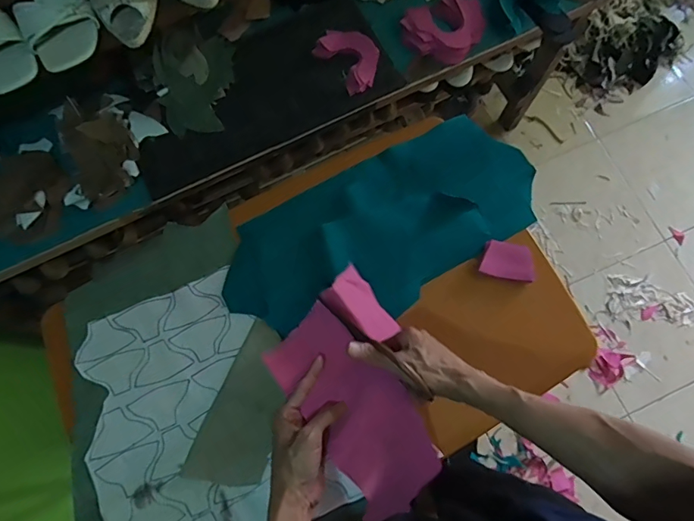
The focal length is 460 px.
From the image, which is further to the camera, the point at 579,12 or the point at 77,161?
the point at 579,12

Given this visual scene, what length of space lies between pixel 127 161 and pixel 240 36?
0.352 metres

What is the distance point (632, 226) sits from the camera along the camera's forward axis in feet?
4.750

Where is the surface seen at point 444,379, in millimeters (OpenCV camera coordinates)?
(106, 129, 495)

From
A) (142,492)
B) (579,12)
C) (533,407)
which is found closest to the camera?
(533,407)

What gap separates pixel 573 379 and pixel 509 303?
0.823 metres

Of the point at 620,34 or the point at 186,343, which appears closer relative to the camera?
the point at 186,343

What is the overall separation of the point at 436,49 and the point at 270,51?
0.345 metres

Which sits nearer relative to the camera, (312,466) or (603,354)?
(312,466)

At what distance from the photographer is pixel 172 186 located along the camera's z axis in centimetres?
88.1

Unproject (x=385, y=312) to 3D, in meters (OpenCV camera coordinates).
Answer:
(0.056, 0.076, 0.673)

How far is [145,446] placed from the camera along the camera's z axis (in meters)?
0.640

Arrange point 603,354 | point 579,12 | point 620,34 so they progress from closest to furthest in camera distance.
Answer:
point 579,12
point 603,354
point 620,34

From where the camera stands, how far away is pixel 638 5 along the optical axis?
63.96 inches

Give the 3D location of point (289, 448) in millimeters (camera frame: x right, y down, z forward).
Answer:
(-61, 200, 485)

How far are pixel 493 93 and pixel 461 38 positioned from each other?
72.3cm

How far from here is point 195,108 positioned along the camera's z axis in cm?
88.2

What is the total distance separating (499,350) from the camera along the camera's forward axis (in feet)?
2.237

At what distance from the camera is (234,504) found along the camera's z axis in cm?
61.5

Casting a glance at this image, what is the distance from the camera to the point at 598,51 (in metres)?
1.576

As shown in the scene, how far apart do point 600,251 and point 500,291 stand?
94.5 cm

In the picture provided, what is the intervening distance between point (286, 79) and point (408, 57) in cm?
26.9

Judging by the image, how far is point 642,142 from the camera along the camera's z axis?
1.536m
